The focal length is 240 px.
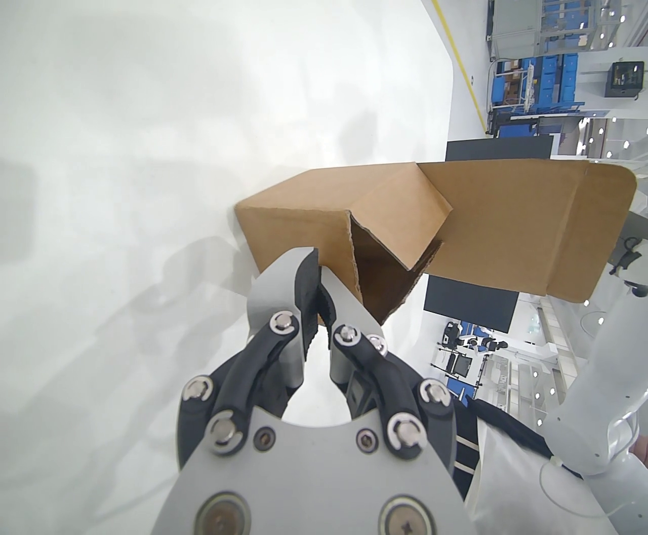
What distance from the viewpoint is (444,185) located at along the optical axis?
161 millimetres

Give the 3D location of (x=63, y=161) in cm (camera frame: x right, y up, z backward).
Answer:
(-9.2, 4.0, -8.0)

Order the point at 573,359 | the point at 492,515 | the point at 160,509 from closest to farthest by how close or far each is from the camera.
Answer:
the point at 160,509, the point at 492,515, the point at 573,359

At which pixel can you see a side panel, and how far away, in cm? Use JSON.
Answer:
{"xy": [307, 233], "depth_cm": 12.1}

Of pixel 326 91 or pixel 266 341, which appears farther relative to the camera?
pixel 326 91

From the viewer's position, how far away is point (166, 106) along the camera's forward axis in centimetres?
10.4

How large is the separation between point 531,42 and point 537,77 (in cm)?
113.4

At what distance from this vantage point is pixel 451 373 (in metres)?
5.395

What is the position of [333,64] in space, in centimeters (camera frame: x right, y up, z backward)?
(1.4, 16.4, -18.5)

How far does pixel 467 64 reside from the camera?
3088 mm

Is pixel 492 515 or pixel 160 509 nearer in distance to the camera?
pixel 160 509

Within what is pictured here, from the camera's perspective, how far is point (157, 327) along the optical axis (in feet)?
0.383

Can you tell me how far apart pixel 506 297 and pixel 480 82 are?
500.3cm

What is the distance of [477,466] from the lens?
568 millimetres

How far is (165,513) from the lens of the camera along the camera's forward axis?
1.74 inches

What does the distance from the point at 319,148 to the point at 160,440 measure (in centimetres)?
21.8

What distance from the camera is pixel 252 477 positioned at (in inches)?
1.98

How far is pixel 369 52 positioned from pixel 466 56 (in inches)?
170.00

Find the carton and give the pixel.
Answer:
[486,223]
